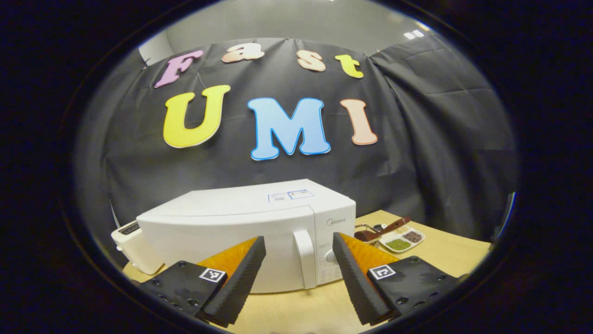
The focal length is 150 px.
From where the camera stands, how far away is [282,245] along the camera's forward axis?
204 millimetres

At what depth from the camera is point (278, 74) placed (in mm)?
606

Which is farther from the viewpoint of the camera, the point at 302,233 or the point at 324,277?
the point at 324,277

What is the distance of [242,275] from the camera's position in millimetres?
70

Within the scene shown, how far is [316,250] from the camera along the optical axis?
0.224 m

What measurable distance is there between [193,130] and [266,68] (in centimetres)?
49.7

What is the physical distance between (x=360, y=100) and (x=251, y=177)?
789mm

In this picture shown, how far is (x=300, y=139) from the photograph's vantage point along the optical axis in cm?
64.9

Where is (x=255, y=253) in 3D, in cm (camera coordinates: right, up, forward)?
(-3.8, -8.5, 11.1)

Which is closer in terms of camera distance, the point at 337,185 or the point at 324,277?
the point at 324,277

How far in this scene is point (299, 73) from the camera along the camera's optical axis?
25.33 inches

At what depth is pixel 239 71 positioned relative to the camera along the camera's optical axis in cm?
54.6

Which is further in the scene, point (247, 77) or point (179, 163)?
point (247, 77)

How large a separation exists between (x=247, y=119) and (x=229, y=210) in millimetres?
488

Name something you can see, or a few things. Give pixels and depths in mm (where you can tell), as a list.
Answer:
- tabletop (296, 306)
- microwave oven (250, 227): 189 mm

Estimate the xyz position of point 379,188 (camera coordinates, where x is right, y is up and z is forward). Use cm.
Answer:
(45.0, -11.0, 71.2)

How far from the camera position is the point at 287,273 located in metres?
0.210

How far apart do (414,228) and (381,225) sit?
0.514 feet
